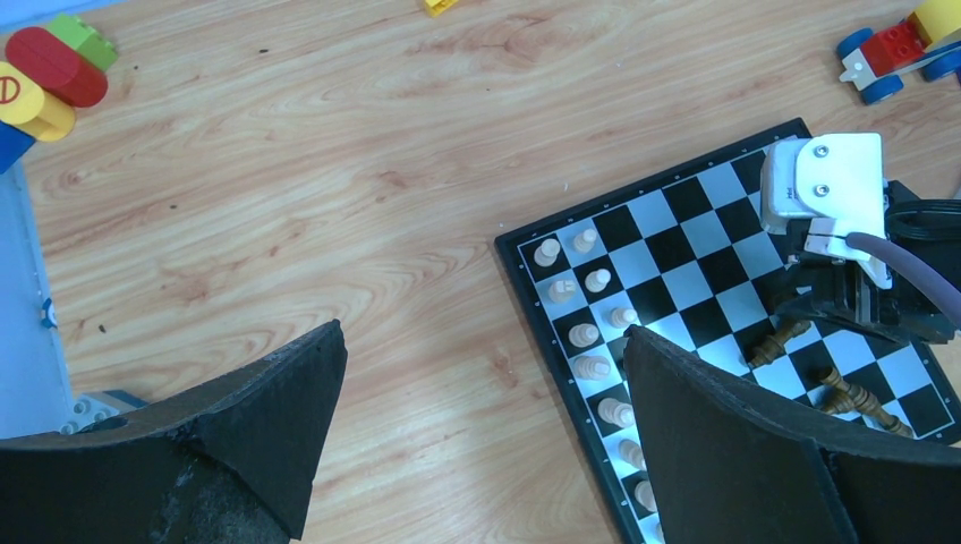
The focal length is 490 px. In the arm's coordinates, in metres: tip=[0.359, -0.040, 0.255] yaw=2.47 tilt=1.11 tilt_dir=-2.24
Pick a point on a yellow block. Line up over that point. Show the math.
Yellow block: pixel (34, 112)
Spot straight below the gripper: (489, 365)
Error right in the picture ≈ -0.356 m
Error up in the picture ≈ 0.189 m
Picture right, in the arm's axes = (cos(yaw), sin(yaw)) = (cos(2.47), sin(2.47)) = (-0.783, 0.622)
Picture up, in the arm's axes = (-sin(yaw), cos(yaw)) = (-0.622, -0.783)
Move = error right * picture right + error up * picture up = -0.356 * (-0.783, 0.622) + 0.189 * (-0.622, -0.783) = (0.161, -0.369) m
Goal = tip + move = (0.359, -0.040) + (0.161, -0.369) = (0.520, -0.409) m
Distance to move = sqrt(0.161^2 + (-0.369)^2) = 0.403 m
Lined up already (within 0.02 m)? 0.403 >= 0.02, so no
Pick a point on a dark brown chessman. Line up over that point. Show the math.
Dark brown chessman: pixel (849, 397)
Spot straight below the gripper: (489, 365)
Error right in the picture ≈ 0.267 m
Error up in the picture ≈ -0.023 m
Picture right, in the arm's axes = (cos(yaw), sin(yaw)) = (cos(2.47), sin(2.47)) = (-0.783, 0.622)
Picture up, in the arm's axes = (-sin(yaw), cos(yaw)) = (-0.622, -0.783)
Move = error right * picture right + error up * picture up = 0.267 * (-0.783, 0.622) + (-0.023) * (-0.622, -0.783) = (-0.195, 0.184) m
Goal = tip + move = (0.359, -0.040) + (-0.195, 0.184) = (0.164, 0.144) m
Distance to move = sqrt((-0.195)^2 + 0.184^2) = 0.268 m
Lined up already (within 0.02 m)? 0.268 >= 0.02, so no
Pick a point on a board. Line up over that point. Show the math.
Board: pixel (686, 249)
Spot straight below the gripper: (489, 365)
Error right in the picture ≈ 0.157 m
Error up in the picture ≈ 0.092 m
Picture right, in the arm's axes = (cos(yaw), sin(yaw)) = (cos(2.47), sin(2.47)) = (-0.783, 0.622)
Picture up, in the arm's axes = (-sin(yaw), cos(yaw)) = (-0.622, -0.783)
Move = error right * picture right + error up * picture up = 0.157 * (-0.783, 0.622) + 0.092 * (-0.622, -0.783) = (-0.180, 0.026) m
Goal = tip + move = (0.359, -0.040) + (-0.180, 0.026) = (0.179, -0.014) m
Distance to move = sqrt((-0.180)^2 + 0.026^2) = 0.182 m
Lined up already (within 0.02 m)? 0.182 >= 0.02, so no
